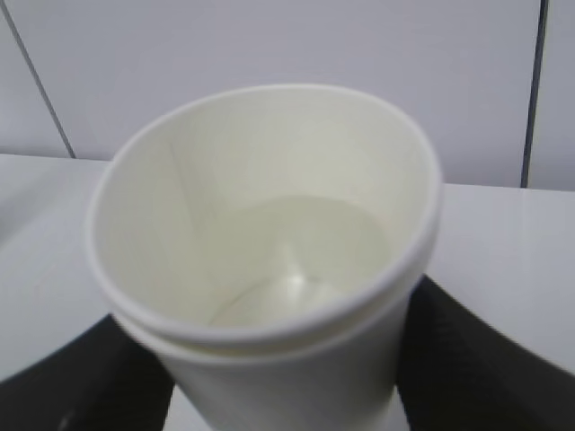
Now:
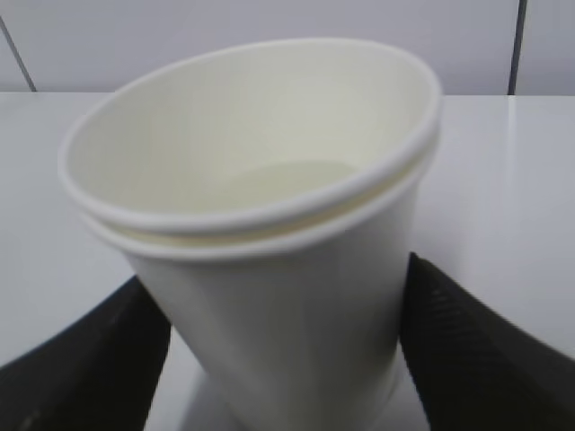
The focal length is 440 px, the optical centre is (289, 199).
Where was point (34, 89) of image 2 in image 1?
[73, 155]
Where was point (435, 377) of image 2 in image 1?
on the gripper
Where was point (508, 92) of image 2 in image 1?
[523, 181]
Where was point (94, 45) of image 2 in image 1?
[132, 120]
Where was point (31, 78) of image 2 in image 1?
[70, 144]
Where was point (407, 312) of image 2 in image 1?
on the gripper
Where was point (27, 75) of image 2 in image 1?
[66, 142]
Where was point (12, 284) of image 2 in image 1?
hidden
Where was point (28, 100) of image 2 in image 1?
[68, 166]
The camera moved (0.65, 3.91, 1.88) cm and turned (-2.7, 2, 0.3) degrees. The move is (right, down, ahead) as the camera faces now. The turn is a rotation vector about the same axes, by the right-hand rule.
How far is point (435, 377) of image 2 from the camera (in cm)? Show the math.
Same point in image 1: it moves with the camera, so can't triangulate
Depth ≈ 10.0 cm
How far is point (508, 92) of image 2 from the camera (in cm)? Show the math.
Same point in image 1: (523, 181)
Lens distortion: small
With the camera's turn undone = (523, 181) rotated by (2.7, -2, -0.3) degrees = (504, 160)
Shift in y = 160 - 92 = 68 px
Pixels from centre = 160 - 199 = -39 px
Depth = (focal length * move down - pixels from centre * move ahead) / shift = (440 * 3.91 - (-39) * 1.88) / 68 = (1720.4 - (-73.32)) / 68 = 1793.72 / 68 = 26.4 cm
